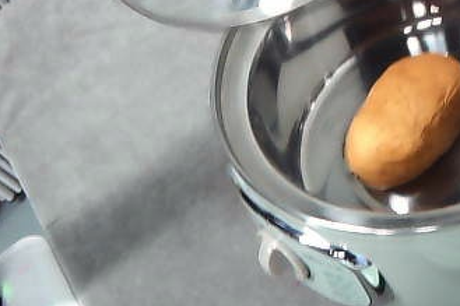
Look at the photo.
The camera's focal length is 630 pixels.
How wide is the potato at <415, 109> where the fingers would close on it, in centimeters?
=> 5.8 centimeters
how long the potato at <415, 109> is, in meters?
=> 0.090 meters
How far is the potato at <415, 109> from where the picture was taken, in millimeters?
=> 363 millimeters
